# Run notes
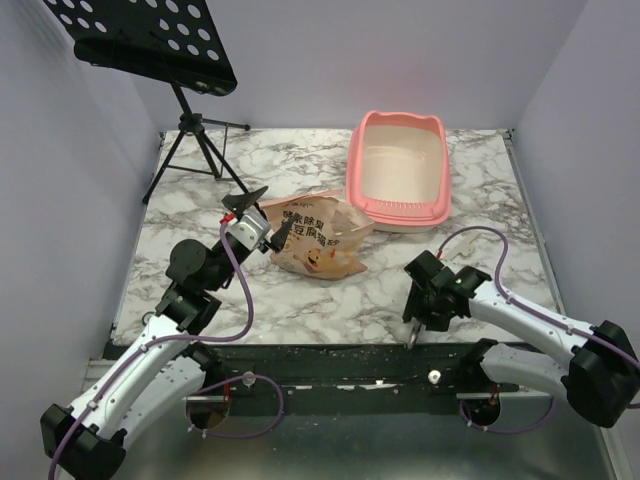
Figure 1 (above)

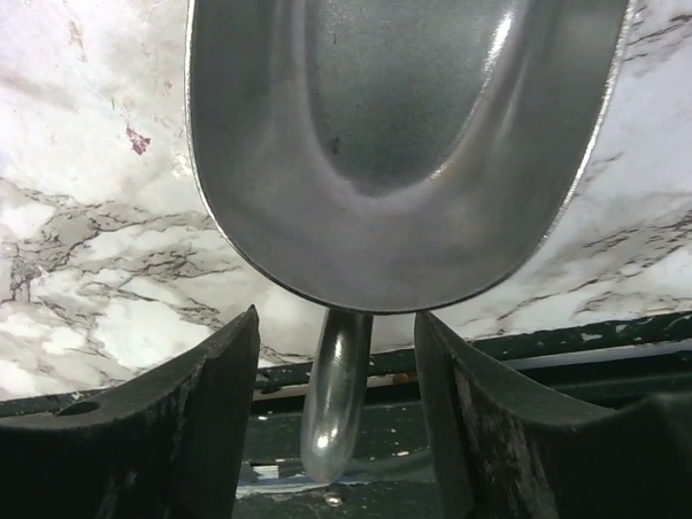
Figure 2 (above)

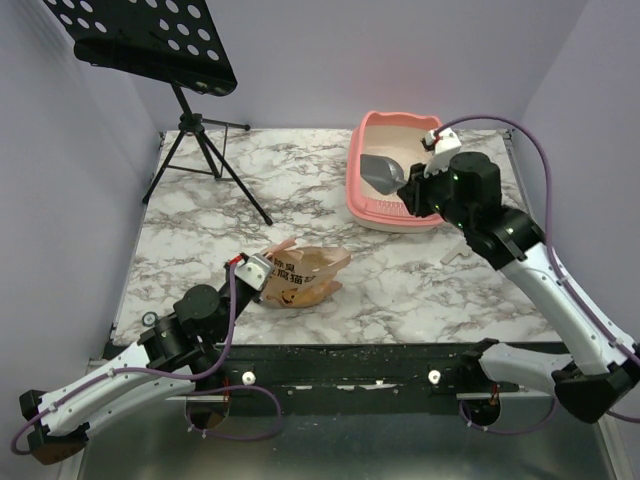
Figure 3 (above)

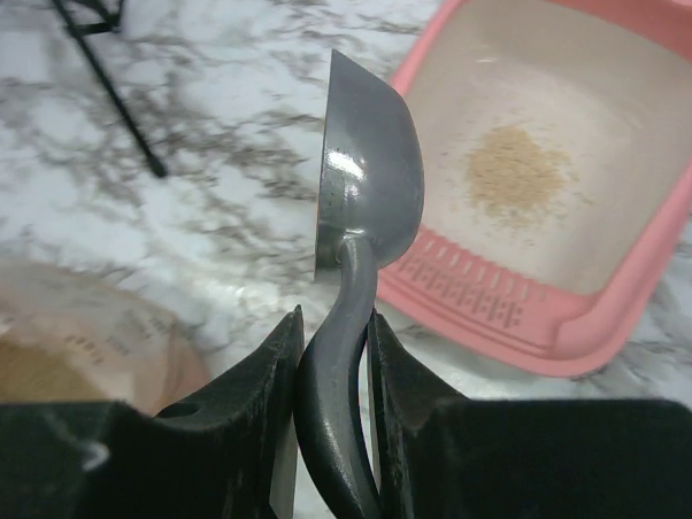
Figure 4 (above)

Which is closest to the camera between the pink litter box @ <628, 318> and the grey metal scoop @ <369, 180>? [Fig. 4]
The grey metal scoop.
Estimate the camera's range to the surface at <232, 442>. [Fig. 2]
11.6 cm.
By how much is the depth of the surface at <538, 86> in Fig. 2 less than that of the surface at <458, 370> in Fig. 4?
32.8 cm.
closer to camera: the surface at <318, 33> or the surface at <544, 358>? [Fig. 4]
The surface at <544, 358>.
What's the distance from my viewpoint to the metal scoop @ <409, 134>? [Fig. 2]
12.6 cm.
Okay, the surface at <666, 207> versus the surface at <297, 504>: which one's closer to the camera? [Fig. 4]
The surface at <666, 207>.
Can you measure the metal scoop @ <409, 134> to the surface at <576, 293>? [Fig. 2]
8.3 cm.
